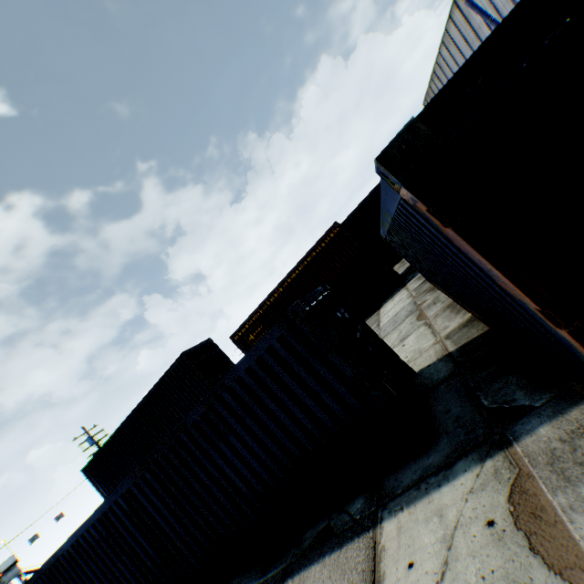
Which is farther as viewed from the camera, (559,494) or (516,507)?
(516,507)

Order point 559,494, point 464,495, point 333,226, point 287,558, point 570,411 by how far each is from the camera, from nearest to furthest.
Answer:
1. point 559,494
2. point 570,411
3. point 464,495
4. point 287,558
5. point 333,226

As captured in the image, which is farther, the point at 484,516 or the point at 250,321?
the point at 250,321

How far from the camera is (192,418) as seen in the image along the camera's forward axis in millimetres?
5781

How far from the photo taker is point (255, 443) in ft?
17.9

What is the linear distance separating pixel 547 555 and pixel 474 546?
0.65 metres

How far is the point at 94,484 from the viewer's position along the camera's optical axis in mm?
18734

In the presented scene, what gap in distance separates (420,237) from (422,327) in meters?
6.64

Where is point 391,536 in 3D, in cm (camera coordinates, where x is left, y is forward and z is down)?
(-125, 370, 309)

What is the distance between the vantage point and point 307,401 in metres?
5.02

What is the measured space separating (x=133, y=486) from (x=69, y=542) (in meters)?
3.17

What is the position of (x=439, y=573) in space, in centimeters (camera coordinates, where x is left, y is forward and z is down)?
(-145, 288, 278)

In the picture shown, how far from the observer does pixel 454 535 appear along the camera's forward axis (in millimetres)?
3062

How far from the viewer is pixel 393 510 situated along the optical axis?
13.1ft

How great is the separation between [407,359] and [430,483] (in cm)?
430

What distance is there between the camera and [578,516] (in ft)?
7.79

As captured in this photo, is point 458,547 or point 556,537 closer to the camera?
point 556,537

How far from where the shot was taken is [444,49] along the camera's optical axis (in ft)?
82.9

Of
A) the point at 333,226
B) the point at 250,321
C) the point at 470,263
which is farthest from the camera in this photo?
the point at 250,321

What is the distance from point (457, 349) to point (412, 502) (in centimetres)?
338

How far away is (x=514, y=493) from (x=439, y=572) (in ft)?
3.55

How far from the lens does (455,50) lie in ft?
78.6

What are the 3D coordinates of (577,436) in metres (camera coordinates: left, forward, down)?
(-2.82, 2.88, 1.43)
